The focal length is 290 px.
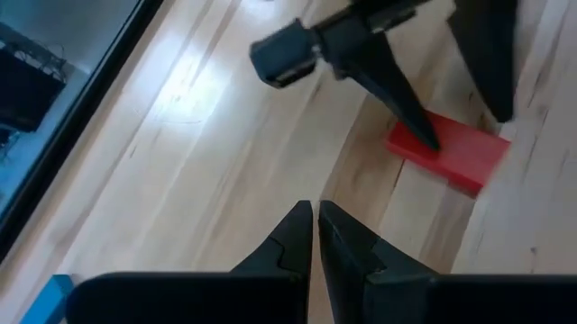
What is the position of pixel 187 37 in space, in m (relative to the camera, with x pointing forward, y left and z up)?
(0.336, 0.120, 0.147)

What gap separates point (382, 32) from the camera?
162 millimetres

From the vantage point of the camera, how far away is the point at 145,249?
0.251 metres

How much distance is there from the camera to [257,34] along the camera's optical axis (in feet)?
0.947

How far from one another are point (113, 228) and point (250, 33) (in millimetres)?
233

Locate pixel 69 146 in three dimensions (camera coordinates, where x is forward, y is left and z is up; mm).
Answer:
(351, 268, 22)

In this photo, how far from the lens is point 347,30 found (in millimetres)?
160

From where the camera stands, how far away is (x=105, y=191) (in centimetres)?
30.1

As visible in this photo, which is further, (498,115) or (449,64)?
(449,64)

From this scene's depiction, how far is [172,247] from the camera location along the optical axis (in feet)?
0.789

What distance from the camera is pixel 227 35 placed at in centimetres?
30.7

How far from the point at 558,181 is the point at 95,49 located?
9.489 feet

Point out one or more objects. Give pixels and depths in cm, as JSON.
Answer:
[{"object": "block", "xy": [460, 155], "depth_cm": 17.1}]

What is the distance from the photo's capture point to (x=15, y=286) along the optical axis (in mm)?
305

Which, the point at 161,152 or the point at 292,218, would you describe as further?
the point at 161,152

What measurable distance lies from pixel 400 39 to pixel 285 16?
0.117 meters

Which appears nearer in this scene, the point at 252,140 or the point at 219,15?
the point at 252,140

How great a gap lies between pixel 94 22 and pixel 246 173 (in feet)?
9.956
